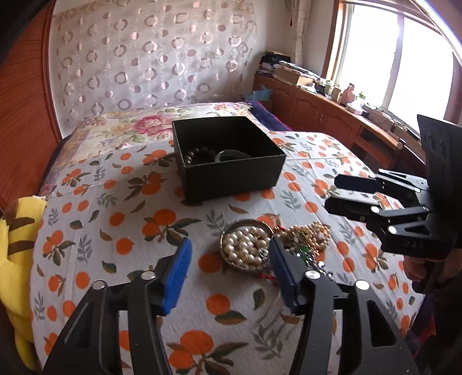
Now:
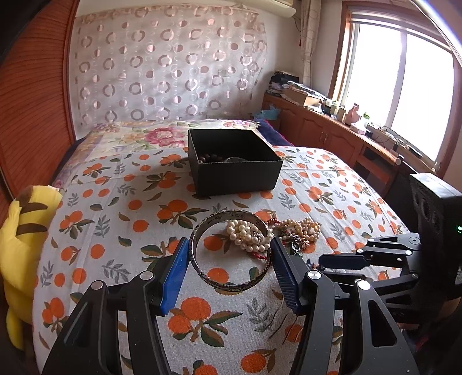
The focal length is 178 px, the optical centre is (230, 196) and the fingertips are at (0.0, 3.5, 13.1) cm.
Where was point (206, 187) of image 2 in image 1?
[197, 192]
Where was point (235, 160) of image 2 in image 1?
[229, 156]
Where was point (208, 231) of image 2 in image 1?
[202, 248]
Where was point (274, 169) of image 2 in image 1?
[276, 165]
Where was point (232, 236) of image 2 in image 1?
[232, 256]
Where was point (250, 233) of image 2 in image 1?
[252, 252]
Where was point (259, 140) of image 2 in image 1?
[254, 128]
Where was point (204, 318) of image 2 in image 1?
[206, 352]
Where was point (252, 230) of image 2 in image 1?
[255, 246]
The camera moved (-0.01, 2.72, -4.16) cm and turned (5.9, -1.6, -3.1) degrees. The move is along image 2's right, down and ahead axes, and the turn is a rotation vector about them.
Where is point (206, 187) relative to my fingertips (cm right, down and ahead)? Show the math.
Same point in image 1: (197, 192)
Lens distortion: small
With the camera's turn undone = (197, 192) rotated by (-5.9, 1.6, 3.1) degrees = (202, 209)
Disparity in y = 209 − 187 = 22 px
Pixels from centre = 209 − 196 = 13 px
Depth = (focal length × move down − pixels from centre × move ahead) / disparity = (178 × 2.72 − 13 × (-4.16)) / 22 = (484.16 − (-54.08)) / 22 = 538.24 / 22 = 24.5 cm
Right of the camera = (x − centre x) × depth / focal length = (206 − 230) × 24.5 / 178 = -3.3 cm
Down from the camera = (y − centre y) × depth / focal length = (187 − 196) × 24.5 / 178 = -1.2 cm
From the fingertips = (right, down, depth) − fingertips = (-3.3, -1.2, 24.5) − (0.0, 3.5, 13.1) = (-3.3, -4.7, 11.4) cm
Between the fingers? no
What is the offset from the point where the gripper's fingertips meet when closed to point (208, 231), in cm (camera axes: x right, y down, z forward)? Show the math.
Same point in image 1: (202, 248)
Lens distortion: small
With the camera's turn undone = (202, 248) rotated by (-5.9, 1.6, 3.1) degrees = (203, 267)
Disparity in y = 267 − 231 = 36 px
Pixels from centre = 267 − 196 = 71 px
Depth = (focal length × move down − pixels from centre × move ahead) / disparity = (178 × 2.72 − 71 × (-4.16)) / 36 = (484.16 − (-295.36)) / 36 = 779.52 / 36 = 21.7 cm
Right of the camera = (x − centre x) × depth / focal length = (208 − 230) × 21.7 / 178 = -2.7 cm
Down from the camera = (y − centre y) × depth / focal length = (231 − 196) × 21.7 / 178 = 4.3 cm
From the fingertips = (right, down, depth) − fingertips = (-2.7, 4.3, 21.7) − (0.0, 3.5, 13.1) = (-2.7, 0.8, 8.6) cm
Between the fingers? no
